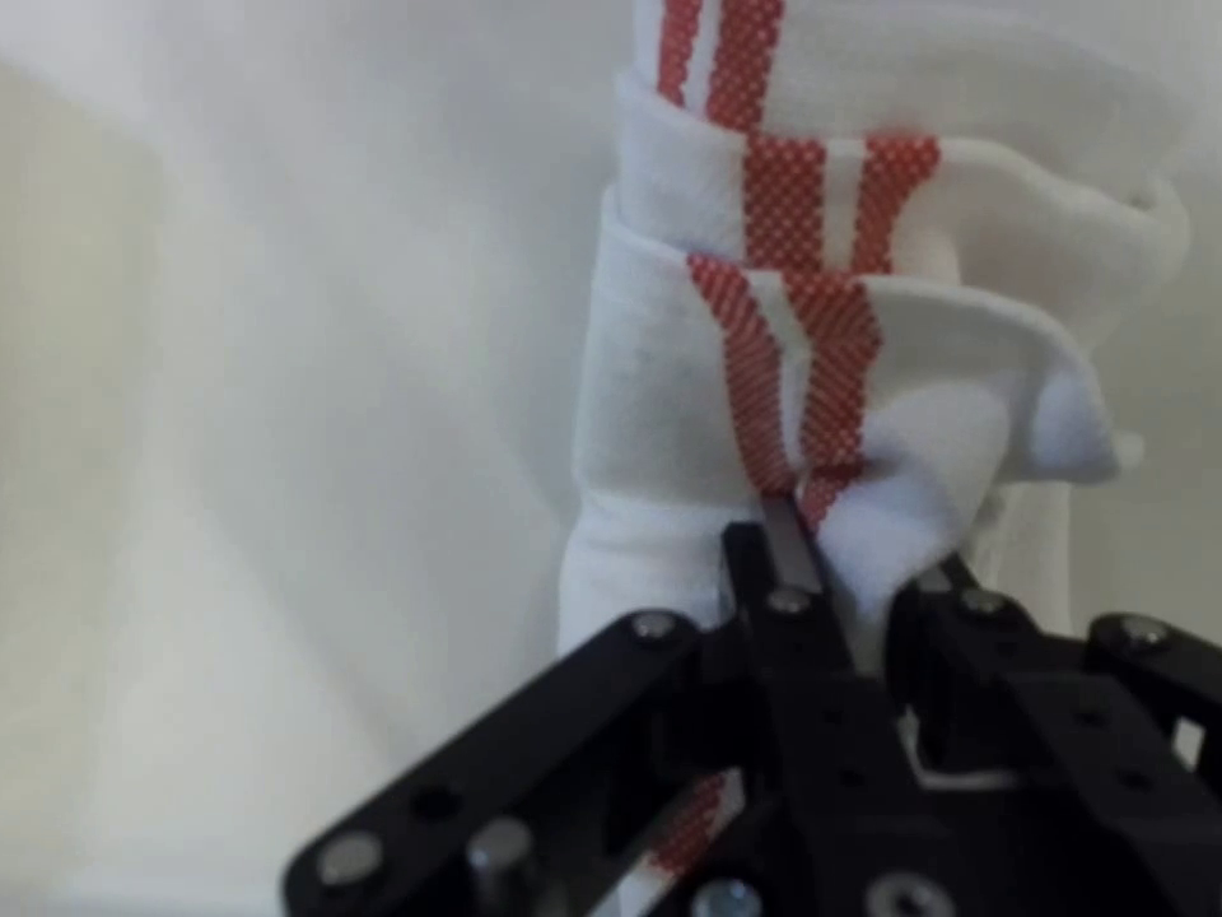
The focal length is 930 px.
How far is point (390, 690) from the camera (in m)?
0.192
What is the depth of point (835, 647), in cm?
11.8
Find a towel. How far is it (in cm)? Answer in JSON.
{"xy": [677, 395], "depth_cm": 14.5}
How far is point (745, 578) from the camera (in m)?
0.139
